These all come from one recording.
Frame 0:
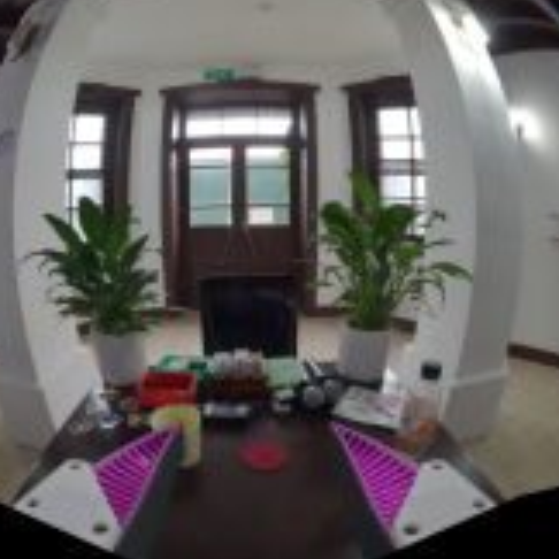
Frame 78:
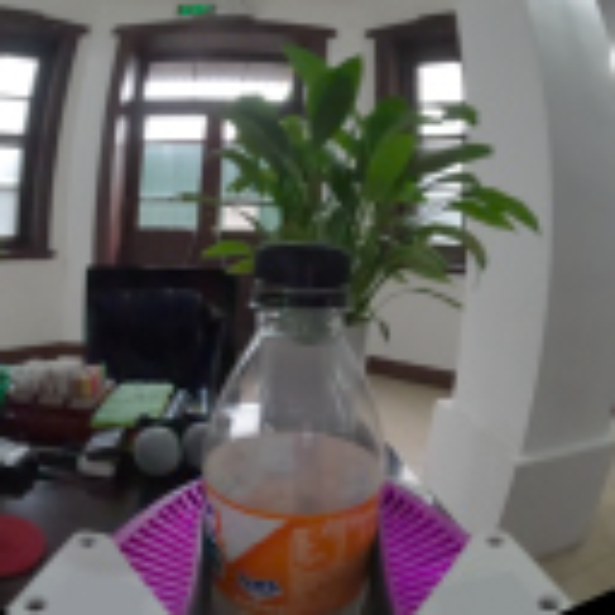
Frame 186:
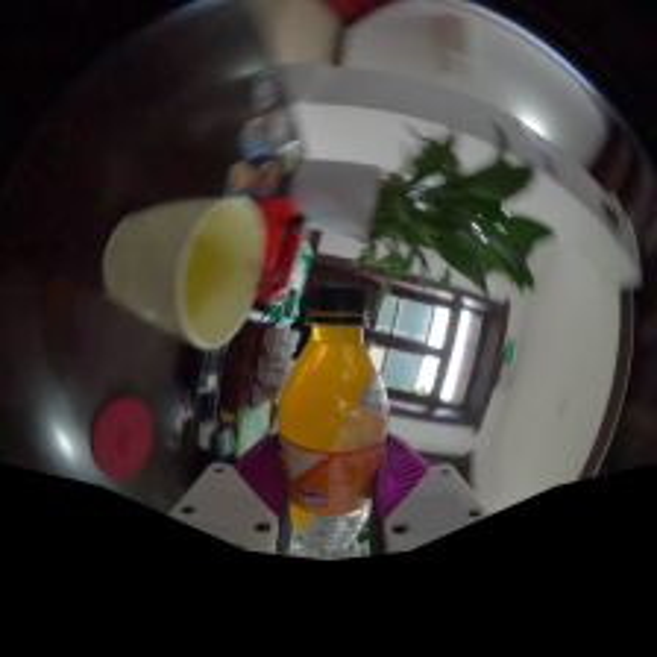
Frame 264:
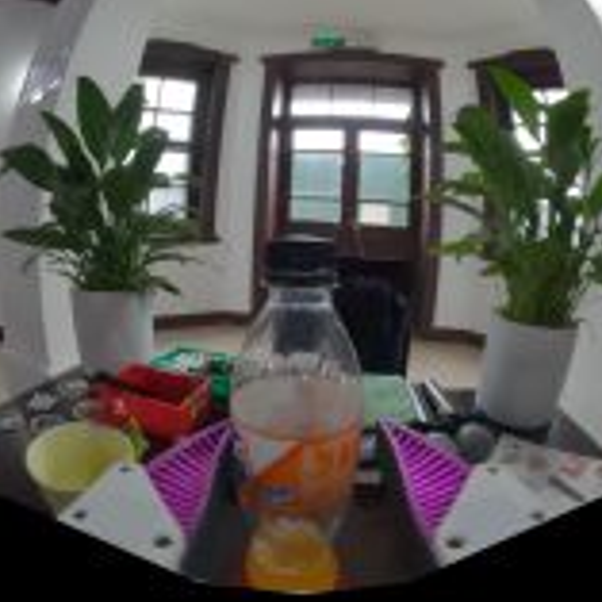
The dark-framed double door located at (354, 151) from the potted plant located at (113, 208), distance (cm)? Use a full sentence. The dark-framed double door located at (354, 151) and the potted plant located at (113, 208) are 343.0 centimeters apart.
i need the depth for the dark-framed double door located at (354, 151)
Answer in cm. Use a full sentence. Measured from the camera, the dark-framed double door located at (354, 151) is 339.0 centimeters away.
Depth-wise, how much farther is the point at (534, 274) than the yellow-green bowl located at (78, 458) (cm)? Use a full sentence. Measured from the camera, the point at (534, 274) sits behind the yellow-green bowl located at (78, 458) by 17.3 centimeters.
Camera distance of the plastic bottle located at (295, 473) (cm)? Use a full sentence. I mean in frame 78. In camera coordinates, the plastic bottle located at (295, 473) has a depth of 9.3 centimeters.
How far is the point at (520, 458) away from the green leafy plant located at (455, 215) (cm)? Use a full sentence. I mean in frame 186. Measured in 3D, the distance from the point at (520, 458) to the green leafy plant located at (455, 215) is 330.8 centimeters.
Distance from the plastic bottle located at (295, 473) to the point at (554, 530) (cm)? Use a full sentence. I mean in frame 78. The actual distance between the point at (554, 530) and the plastic bottle located at (295, 473) is close to 143.3 centimeters.
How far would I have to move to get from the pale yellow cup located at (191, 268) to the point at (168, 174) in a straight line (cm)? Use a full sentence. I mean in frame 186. The direct distance between the pale yellow cup located at (191, 268) and the point at (168, 174) works out to 9.1 centimeters.
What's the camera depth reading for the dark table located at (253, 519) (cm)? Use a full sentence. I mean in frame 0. Relative to the camera, the dark table located at (253, 519) sits at a depth of 34.9 centimeters.
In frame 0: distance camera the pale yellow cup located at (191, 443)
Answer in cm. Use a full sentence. The pale yellow cup located at (191, 443) appears at a camera distance of 44.7 centimeters.
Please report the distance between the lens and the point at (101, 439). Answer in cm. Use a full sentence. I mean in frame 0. The camera sees the point at (101, 439) at a depth of 49.0 centimeters.
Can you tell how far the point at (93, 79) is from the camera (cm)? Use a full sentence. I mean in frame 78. Along the camera's viewing axis, the point at (93, 79) is 290.9 centimeters out.
